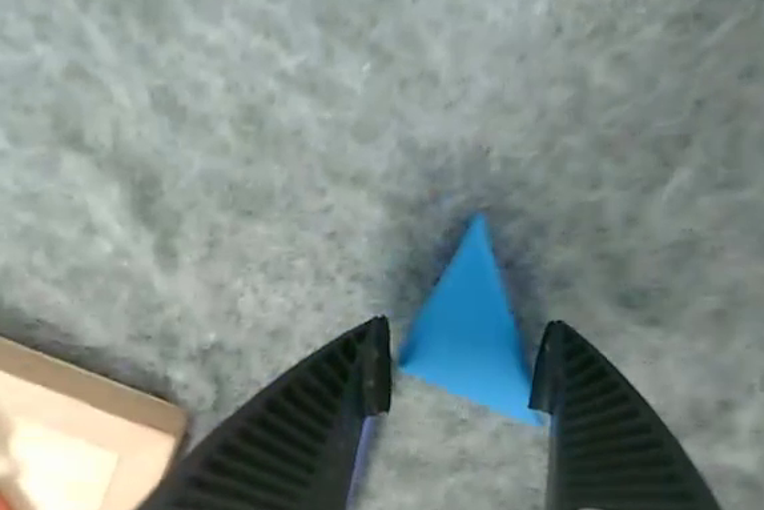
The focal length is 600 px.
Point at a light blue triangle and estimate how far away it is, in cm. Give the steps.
Pixel: (466, 318)
Opposite edges: (403, 345), (513, 318)
Apparent size = √((513 - 403)² + (345 - 318)²) = 113 px
True size ≈ 2.3 cm
Distance from the camera = focal length · true size / apparent size = 600 · 2.3 / 113 = 12.2 cm
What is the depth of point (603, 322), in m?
0.127
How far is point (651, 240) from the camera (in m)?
0.121
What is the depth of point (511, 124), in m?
0.113
